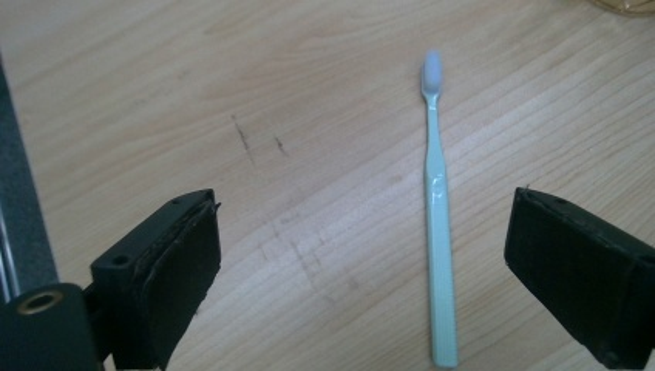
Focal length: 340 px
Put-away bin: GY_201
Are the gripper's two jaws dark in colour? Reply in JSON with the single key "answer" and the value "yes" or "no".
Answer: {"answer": "yes"}
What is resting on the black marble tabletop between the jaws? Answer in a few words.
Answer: The tabletop is light wood-look, not black marble; a toothbrush is on it.
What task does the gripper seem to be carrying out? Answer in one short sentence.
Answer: It seems to be getting ready to pick up a toothbrush.
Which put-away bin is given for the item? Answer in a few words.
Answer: Bin GY_201
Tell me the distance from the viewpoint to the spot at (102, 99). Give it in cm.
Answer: 25.8
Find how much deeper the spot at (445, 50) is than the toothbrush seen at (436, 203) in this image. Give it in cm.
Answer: 3.4
